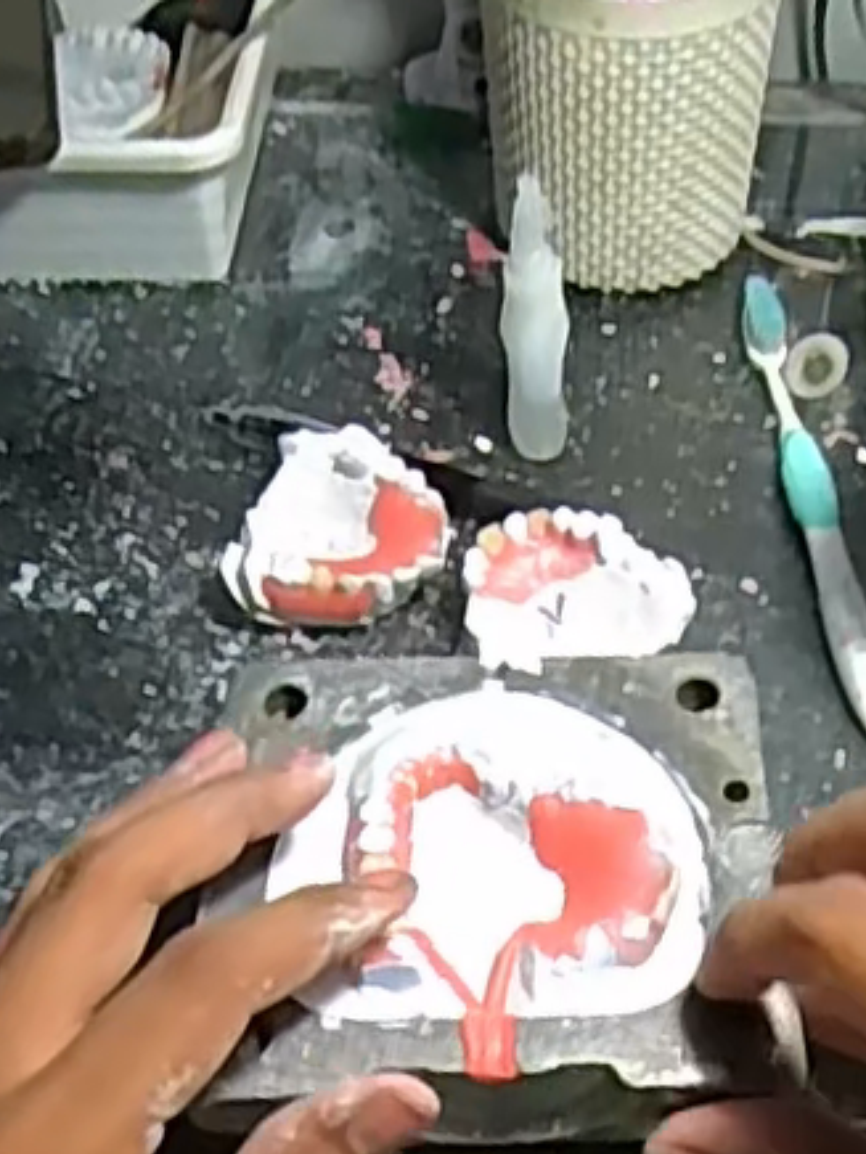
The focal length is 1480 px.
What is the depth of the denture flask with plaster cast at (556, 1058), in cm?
33.7
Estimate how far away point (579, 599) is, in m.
0.407
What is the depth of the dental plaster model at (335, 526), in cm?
43.2
